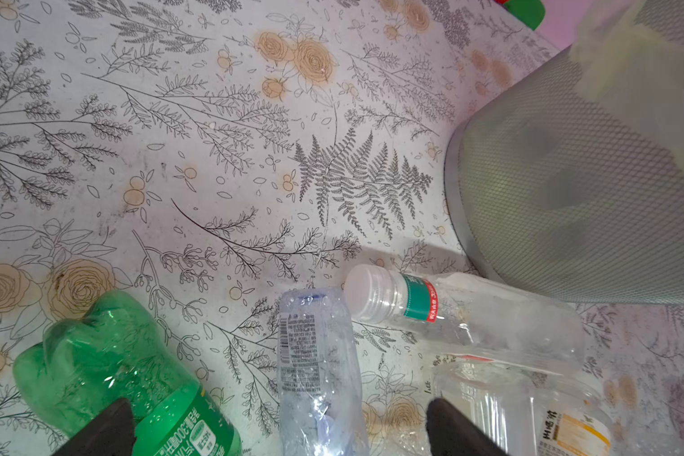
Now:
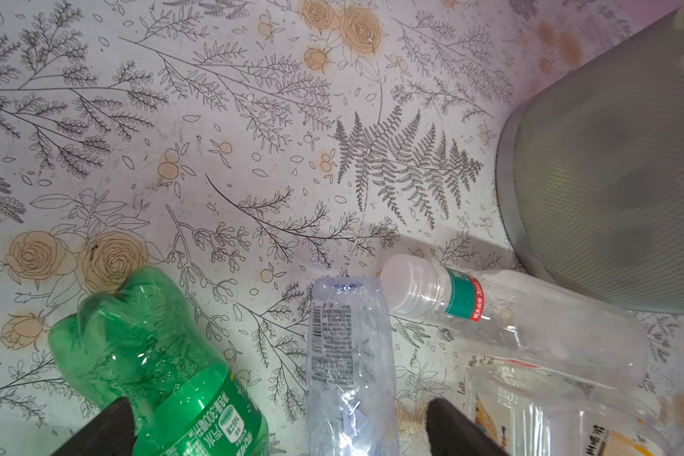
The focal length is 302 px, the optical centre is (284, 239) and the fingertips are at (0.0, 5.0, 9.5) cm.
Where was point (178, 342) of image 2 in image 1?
[148, 365]
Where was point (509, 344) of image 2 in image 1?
[463, 341]
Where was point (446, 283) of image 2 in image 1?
[403, 288]
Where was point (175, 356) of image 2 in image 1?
[146, 379]
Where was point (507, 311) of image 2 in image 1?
[464, 311]
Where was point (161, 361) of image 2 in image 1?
[130, 382]
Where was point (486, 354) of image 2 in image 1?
[447, 352]
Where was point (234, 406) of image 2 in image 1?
[205, 422]
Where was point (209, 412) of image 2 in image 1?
[180, 428]
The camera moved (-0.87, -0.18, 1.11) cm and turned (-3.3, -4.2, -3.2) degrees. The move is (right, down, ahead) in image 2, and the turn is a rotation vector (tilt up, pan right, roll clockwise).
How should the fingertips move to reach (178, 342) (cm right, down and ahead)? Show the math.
Match in image 1: (148, 365)
Lens distortion: small
With the camera's turn undone = (148, 365) rotated by (3.3, 4.2, 3.2) degrees = (170, 335)
Parallax in x = 170 − 178 = -8 px, too small to triangulate
Depth by eye ≈ 14.7 cm
Right of the camera ≈ -5.2 cm
Down from the camera ≈ 4.7 cm
From the fingertips = (right, down, depth) − fingertips = (-5.2, 4.7, 14.7) − (0.0, 5.0, 9.5) = (-5.2, -0.3, 5.2) cm
Between the fingers? no
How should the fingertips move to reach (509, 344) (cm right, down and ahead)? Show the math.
Match in image 1: (463, 341)
Lens distortion: small
With the camera's turn undone = (463, 341) rotated by (3.3, 4.2, 3.2) degrees = (485, 337)
Parallax in x = 485 − 509 = -24 px
Pixels from centre = 485 − 284 = 201 px
Depth = (focal length × move right − pixels from centre × move ahead) / parallax = (302 × (-0.87) − 201 × 1.11) / (-24) = (-262.74 − 223.11) / (-24) = -485.85 / (-24) = 20.2 cm
Right of the camera ≈ 15.1 cm
Down from the camera ≈ 6.6 cm
From the fingertips = (right, down, depth) − fingertips = (15.1, 6.6, 20.2) − (0.0, 5.0, 9.5) = (15.1, 1.6, 10.7) cm
Between the fingers? no
